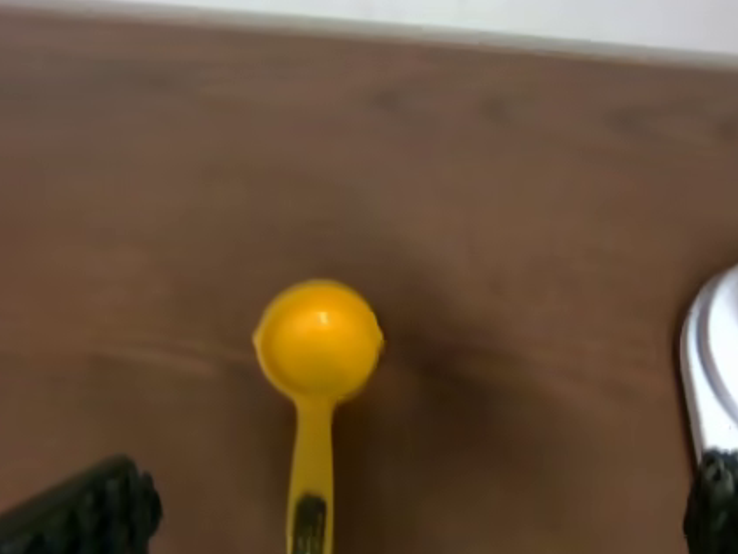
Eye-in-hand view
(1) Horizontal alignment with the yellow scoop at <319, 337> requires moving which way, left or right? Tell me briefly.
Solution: I'd say left.
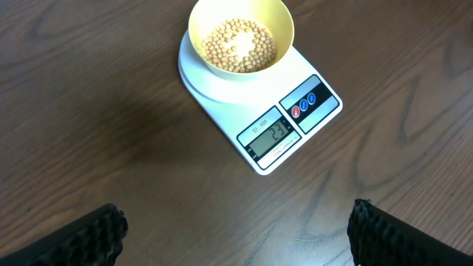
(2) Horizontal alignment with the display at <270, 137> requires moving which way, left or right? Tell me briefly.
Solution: I'd say right.
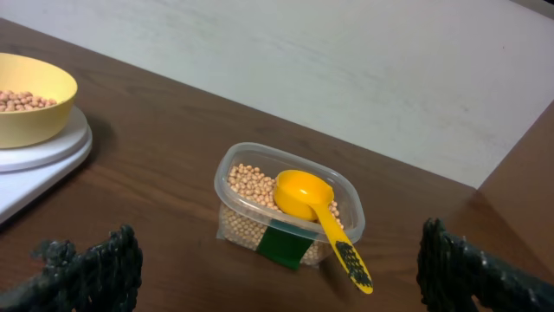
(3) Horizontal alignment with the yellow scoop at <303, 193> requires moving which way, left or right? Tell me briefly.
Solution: I'd say right.
